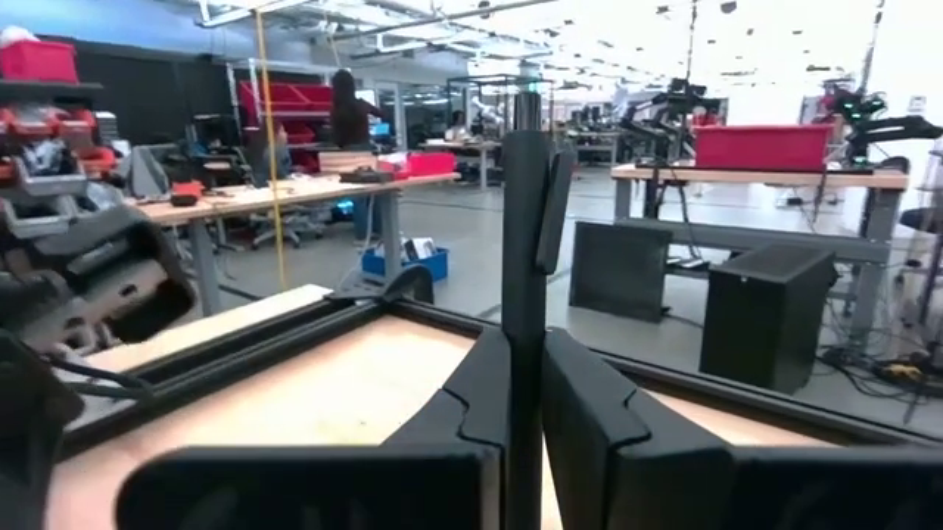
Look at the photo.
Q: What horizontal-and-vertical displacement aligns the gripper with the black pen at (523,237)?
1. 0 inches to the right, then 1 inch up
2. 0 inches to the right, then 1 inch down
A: 1.
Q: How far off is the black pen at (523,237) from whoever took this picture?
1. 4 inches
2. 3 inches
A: 1.
